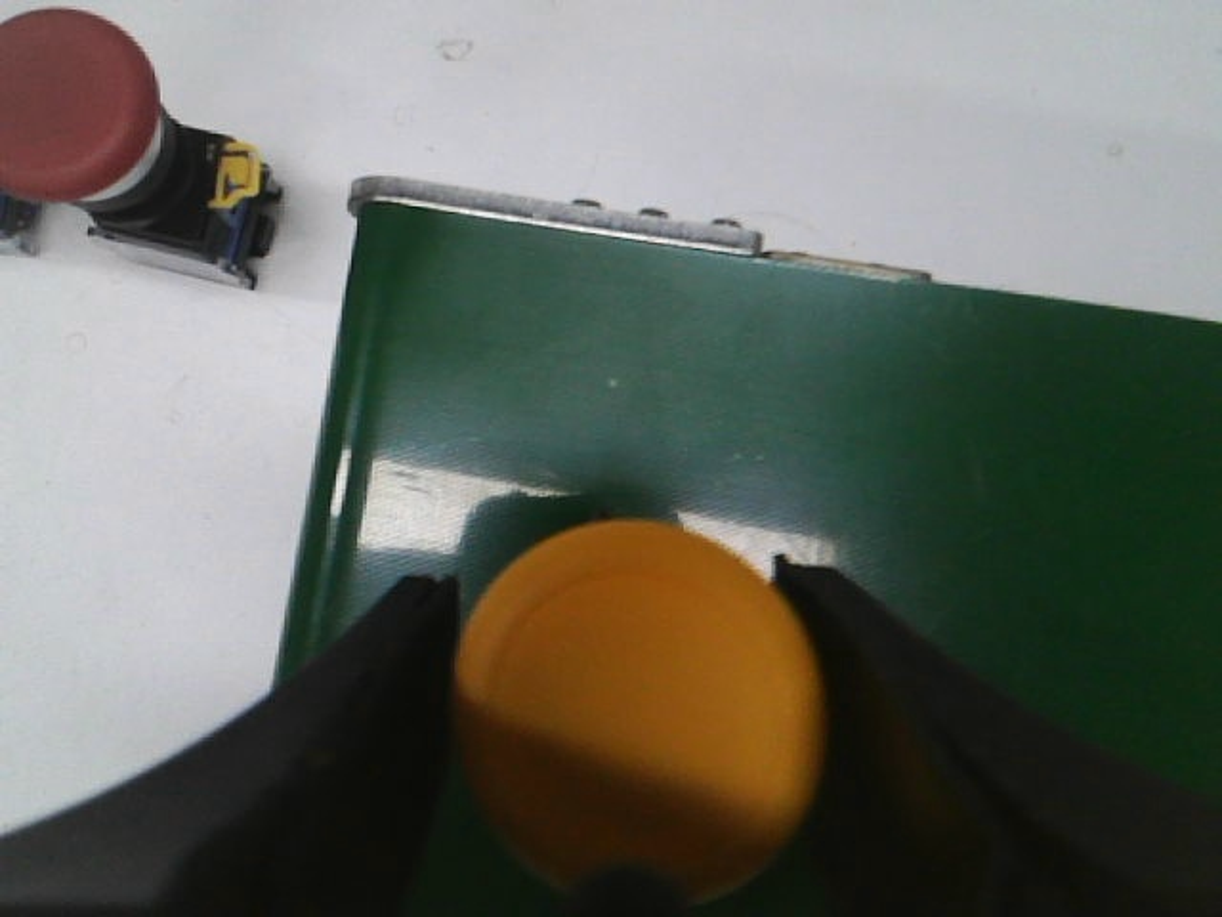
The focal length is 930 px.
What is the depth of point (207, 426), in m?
0.24
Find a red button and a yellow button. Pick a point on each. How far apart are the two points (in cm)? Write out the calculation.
Red button: at (79, 85), depth ≈ 17.7 cm
Yellow button: at (642, 717), depth ≈ 9.5 cm
Offset in the image plane ≈ 13.8 cm
Depth offset = 17.7 − 9.5 = 8.2 cm
Straight-line distance = √(offset in the image plane² + depth offset²) = √(13.8² + 8.2²) = 16.1 cm
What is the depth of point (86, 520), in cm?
24.0
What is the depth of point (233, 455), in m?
0.24
